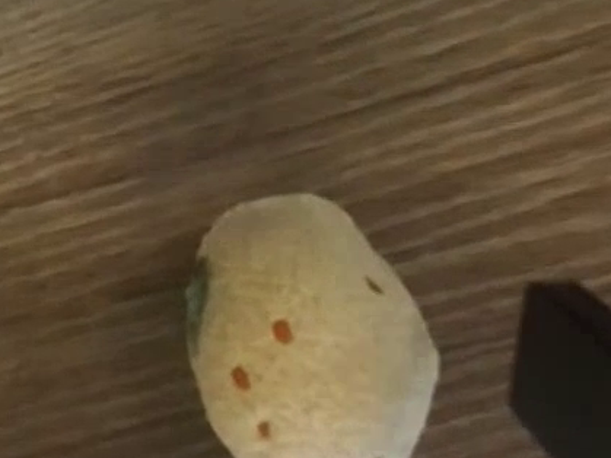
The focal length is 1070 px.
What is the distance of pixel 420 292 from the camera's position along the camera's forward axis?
0.206m

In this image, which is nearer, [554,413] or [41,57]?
[554,413]

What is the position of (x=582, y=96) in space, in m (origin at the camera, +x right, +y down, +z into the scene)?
(0.048, -0.024, 0.207)

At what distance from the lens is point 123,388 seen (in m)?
0.197

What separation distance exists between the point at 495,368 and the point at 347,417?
0.053 meters

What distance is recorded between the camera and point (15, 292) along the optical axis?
192mm

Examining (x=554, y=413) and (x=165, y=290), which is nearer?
(x=554, y=413)

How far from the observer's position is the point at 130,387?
19.7 cm

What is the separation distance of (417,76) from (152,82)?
0.155 feet

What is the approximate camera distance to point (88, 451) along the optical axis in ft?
0.648

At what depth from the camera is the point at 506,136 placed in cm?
20.5

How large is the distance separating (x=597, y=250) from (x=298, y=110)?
6.0 cm

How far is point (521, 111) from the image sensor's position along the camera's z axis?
0.205 metres

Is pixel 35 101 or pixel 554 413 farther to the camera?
pixel 35 101

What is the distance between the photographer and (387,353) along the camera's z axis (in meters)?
0.166

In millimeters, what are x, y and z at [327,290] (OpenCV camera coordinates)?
(3, 9, 164)

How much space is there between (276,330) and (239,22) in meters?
0.061

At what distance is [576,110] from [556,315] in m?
0.062

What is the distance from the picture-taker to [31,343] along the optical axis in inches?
7.61

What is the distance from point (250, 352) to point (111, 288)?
0.043m

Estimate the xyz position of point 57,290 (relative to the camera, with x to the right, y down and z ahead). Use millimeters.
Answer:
(-45, 12, 193)
